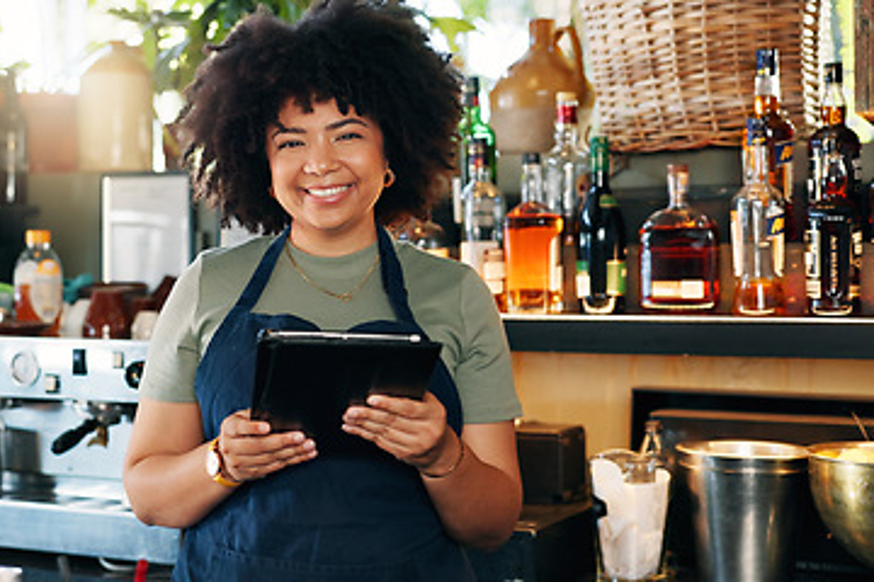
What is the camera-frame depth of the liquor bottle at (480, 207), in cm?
217.4
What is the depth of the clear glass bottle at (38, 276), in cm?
257.8
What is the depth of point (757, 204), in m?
1.93
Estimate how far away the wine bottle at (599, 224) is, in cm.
208.2
